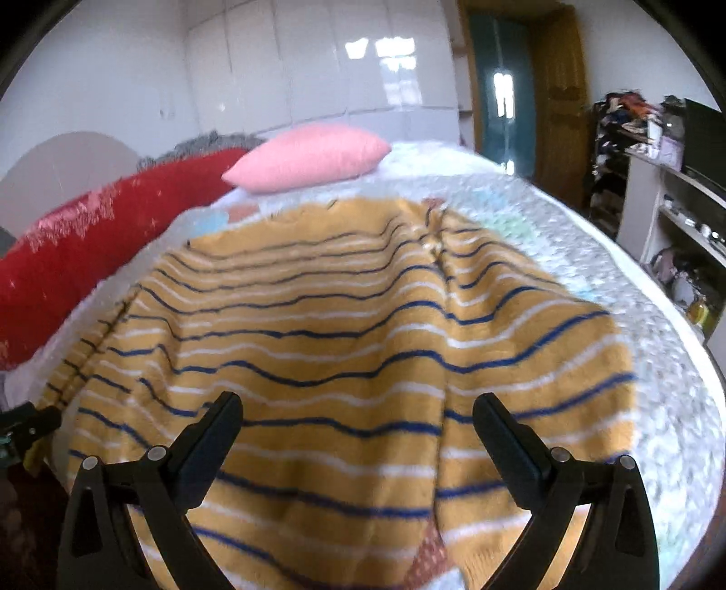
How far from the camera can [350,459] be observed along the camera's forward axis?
0.116 meters

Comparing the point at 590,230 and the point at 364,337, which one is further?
the point at 590,230

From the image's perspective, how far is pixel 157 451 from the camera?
0.188 ft

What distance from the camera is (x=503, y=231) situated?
0.863 feet

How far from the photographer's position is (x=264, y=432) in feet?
0.441

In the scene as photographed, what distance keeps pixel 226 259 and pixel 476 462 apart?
326mm

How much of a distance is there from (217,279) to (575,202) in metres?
2.430

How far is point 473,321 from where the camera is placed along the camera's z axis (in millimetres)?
174

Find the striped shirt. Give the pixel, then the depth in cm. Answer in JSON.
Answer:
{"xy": [344, 344], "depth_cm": 17.5}

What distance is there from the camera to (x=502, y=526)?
0.270ft

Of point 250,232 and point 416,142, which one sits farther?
point 416,142

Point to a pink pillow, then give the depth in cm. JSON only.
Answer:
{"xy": [313, 157], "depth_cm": 52.4}

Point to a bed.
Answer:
[639, 361]

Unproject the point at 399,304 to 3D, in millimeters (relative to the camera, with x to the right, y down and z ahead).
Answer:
(26, -5, 173)

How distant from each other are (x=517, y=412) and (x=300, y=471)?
0.370 feet

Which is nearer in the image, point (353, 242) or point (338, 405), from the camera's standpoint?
point (338, 405)

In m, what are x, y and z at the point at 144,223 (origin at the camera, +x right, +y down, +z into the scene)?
(-0.482, -0.201, 0.471)

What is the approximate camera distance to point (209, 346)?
0.634 feet

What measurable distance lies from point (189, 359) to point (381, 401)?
0.497 feet

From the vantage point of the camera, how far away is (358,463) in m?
0.114
